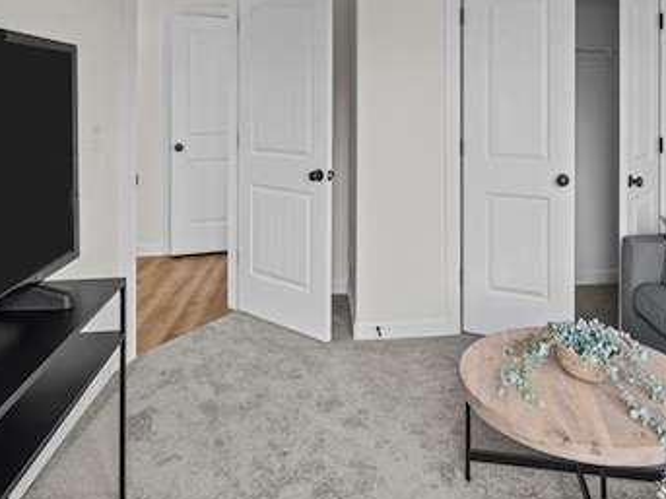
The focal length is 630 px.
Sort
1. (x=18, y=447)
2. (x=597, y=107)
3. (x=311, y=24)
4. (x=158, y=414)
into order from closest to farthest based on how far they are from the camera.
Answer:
(x=18, y=447), (x=158, y=414), (x=311, y=24), (x=597, y=107)

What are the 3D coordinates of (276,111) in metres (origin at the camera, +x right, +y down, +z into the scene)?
(-0.33, -0.83, 3.79)

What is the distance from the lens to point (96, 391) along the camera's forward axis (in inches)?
121

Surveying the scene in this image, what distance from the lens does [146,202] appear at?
588cm

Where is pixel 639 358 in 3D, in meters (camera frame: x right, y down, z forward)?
(0.97, 0.34, 1.94)

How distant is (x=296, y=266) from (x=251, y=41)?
4.62 feet

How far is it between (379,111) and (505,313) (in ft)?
4.50

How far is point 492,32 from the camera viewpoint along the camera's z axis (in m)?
3.43

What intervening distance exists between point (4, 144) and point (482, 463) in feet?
5.98

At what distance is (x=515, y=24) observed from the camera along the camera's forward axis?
3358 mm

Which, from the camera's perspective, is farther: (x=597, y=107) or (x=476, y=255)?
(x=597, y=107)

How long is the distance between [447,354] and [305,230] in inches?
42.0

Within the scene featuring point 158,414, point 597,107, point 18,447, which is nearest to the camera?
point 18,447

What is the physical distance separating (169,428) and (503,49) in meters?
2.54

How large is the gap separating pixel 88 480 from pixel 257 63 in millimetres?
2481

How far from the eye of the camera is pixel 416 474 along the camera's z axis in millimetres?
2271

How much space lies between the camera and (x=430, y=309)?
3.75 m

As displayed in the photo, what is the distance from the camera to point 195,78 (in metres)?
5.78

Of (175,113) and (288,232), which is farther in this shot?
(175,113)

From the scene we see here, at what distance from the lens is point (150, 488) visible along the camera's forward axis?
2.28m

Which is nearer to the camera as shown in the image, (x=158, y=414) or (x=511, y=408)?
(x=511, y=408)

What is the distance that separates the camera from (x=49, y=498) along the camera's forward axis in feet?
7.45

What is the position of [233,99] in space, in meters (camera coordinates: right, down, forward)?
(-0.62, -0.96, 4.06)
